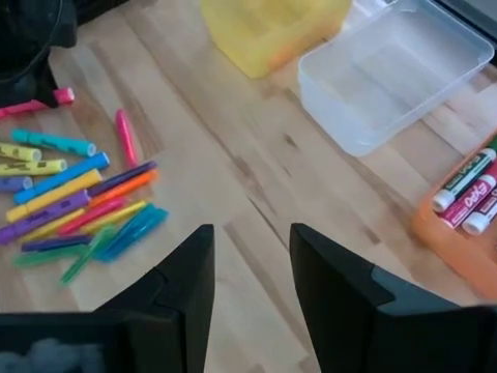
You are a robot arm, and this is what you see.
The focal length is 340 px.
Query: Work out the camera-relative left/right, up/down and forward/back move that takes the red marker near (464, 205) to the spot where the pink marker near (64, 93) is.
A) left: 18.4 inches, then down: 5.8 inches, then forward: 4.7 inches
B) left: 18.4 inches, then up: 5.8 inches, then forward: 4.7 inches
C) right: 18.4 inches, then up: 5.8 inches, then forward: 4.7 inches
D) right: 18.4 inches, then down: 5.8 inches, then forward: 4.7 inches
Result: B
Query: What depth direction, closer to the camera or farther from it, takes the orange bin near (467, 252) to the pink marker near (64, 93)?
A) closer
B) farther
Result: B
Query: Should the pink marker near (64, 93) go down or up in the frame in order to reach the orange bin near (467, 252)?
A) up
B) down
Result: B
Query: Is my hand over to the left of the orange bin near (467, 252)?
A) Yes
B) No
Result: A
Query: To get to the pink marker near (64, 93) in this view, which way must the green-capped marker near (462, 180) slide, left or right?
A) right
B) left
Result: B
